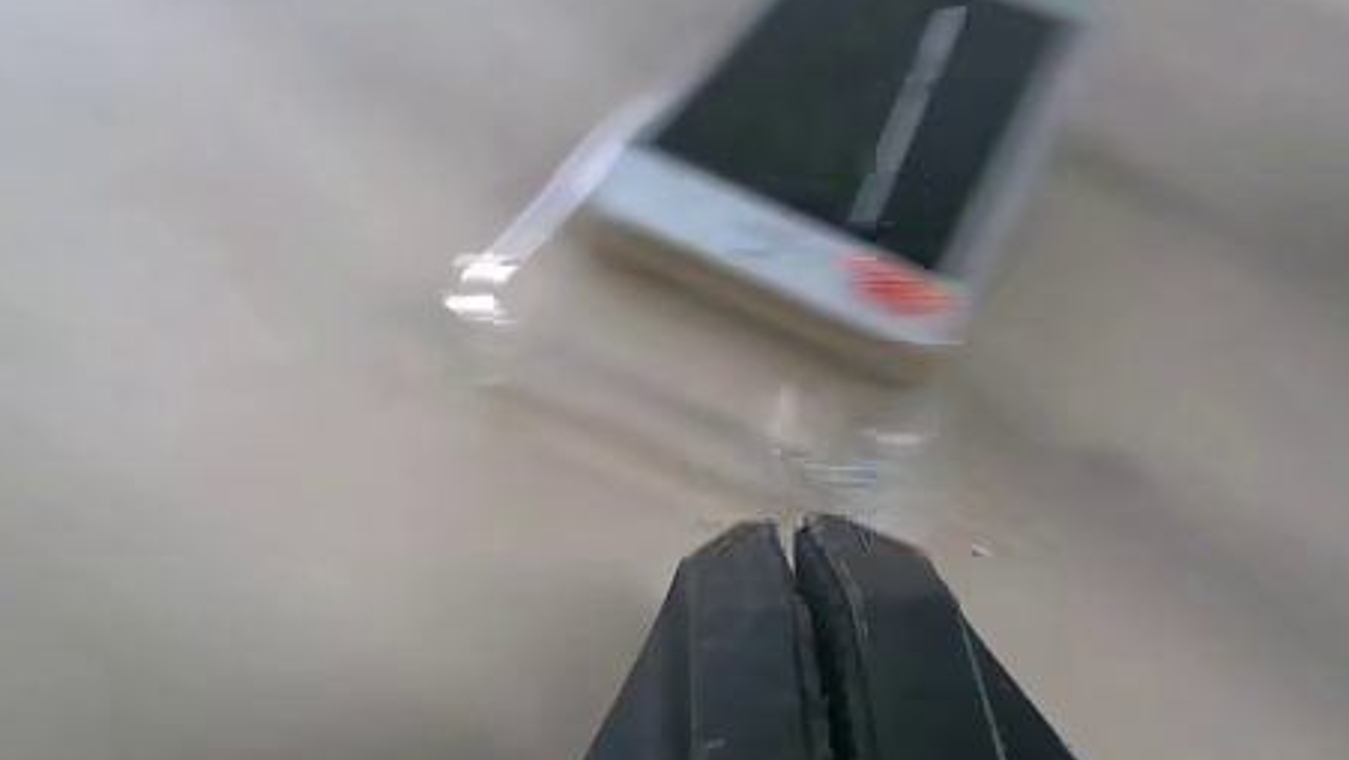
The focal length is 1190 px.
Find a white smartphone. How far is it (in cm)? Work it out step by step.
Position in the image: (842, 172)
Endpoints: (717, 57), (1023, 193)
Span in pixels = √((1023 - 717)² + (193 - 57)²) = 335 px
True span ≈ 5.0 cm
Depth = focal length × true span / span in pixels = 1190 × 5.0 / 335 = 17.8 cm
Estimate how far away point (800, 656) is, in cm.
7.2
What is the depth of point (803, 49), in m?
0.185
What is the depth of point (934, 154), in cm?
17.2
